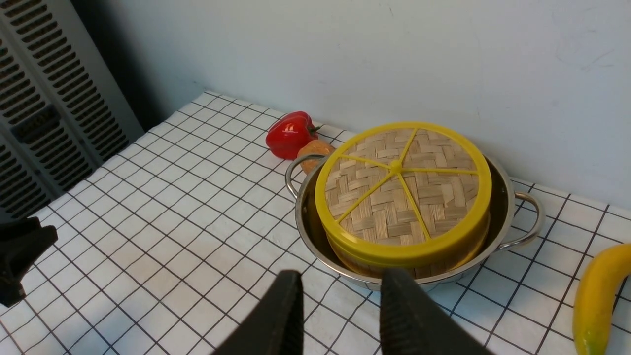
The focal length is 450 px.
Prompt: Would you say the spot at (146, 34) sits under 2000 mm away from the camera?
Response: yes

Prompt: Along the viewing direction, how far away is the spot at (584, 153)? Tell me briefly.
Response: The depth at the spot at (584, 153) is 575 mm.

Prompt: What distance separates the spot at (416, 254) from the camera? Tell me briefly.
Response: The depth at the spot at (416, 254) is 500 mm.

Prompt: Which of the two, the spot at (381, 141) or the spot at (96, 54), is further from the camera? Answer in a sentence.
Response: Given the spot at (381, 141) and the spot at (96, 54), the farther one from the lens is the spot at (96, 54).

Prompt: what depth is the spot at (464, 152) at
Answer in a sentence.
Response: Relative to the camera, the spot at (464, 152) sits at a depth of 573 mm.

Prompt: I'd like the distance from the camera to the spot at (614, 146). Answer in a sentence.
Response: Measured from the camera, the spot at (614, 146) is 544 mm away.

